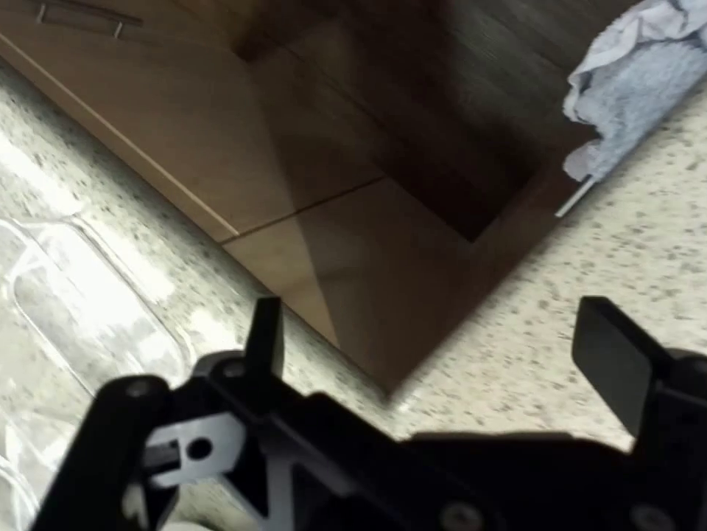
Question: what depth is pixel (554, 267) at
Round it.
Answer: 31 cm

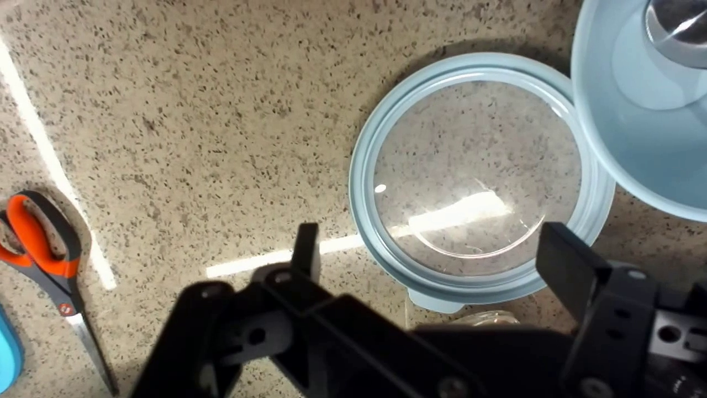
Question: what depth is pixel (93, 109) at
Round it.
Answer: 32 cm

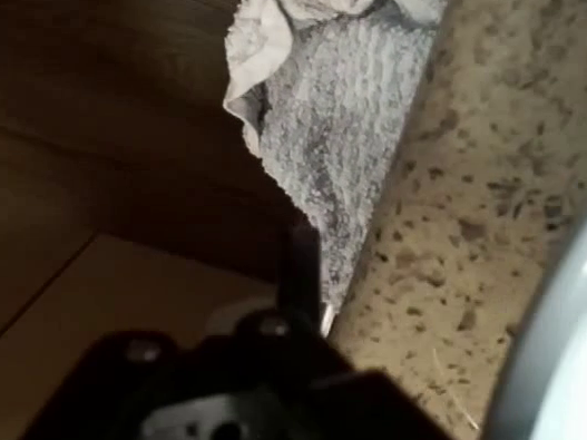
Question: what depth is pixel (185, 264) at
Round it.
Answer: 96 cm

